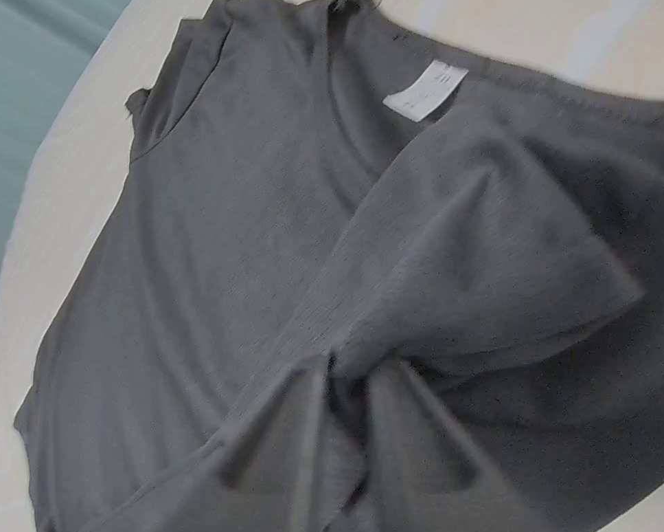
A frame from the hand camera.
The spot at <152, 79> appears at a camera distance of 361 millimeters.
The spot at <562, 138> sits 96 millimeters from the camera.
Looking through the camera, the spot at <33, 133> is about 1281 millimeters away.
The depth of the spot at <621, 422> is 77 millimeters.
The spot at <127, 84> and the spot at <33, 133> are 1416 millimeters apart.
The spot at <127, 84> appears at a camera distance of 436 millimeters.
